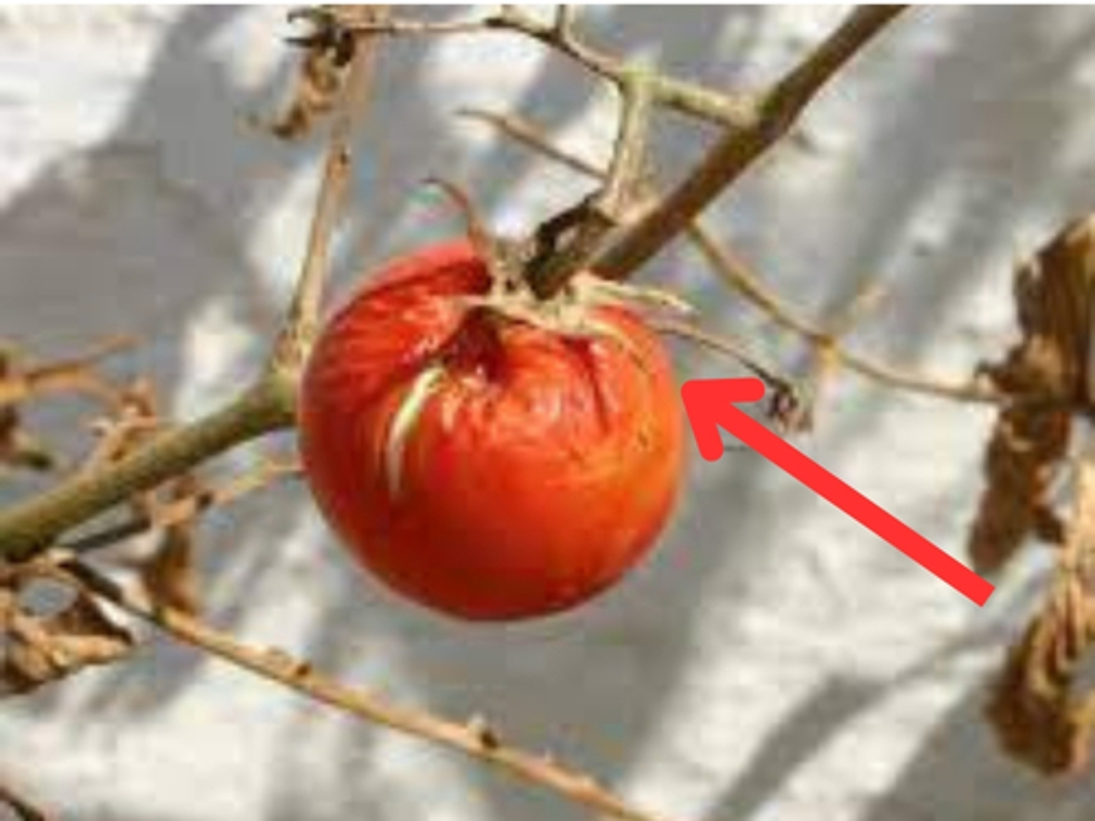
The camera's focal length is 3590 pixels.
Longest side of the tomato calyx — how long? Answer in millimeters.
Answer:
The estimate for the length of the tomato calyx is 43 millimetres.
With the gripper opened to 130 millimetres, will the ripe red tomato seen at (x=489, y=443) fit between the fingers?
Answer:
Yes
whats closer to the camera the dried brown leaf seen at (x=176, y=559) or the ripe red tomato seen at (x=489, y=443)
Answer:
Of the ripe red tomato seen at (x=489, y=443) and the dried brown leaf seen at (x=176, y=559), the one nearer the lens is the ripe red tomato.
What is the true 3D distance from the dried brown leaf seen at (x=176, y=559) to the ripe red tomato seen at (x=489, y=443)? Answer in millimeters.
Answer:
The real-world distance between the dried brown leaf seen at (x=176, y=559) and the ripe red tomato seen at (x=489, y=443) is approximately 224 millimetres.
